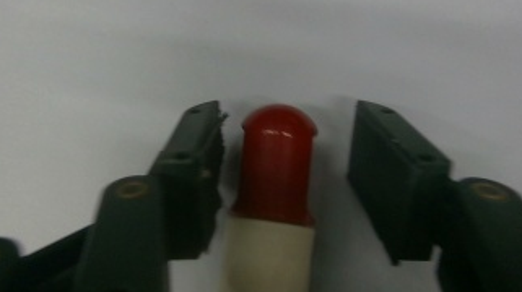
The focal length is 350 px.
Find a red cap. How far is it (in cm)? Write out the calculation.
Location: (278, 128)
Endpoints: (272, 220), (286, 105)
Span in the image = √((286 - 272)² + (220 - 105)²) = 116 px
Actual span ≈ 2.9 cm
Distance = focal length × actual span / span in the image = 350 × 2.9 / 116 = 8.8 cm
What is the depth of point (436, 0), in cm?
12.5
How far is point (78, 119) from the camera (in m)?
0.118
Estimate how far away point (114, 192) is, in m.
0.064
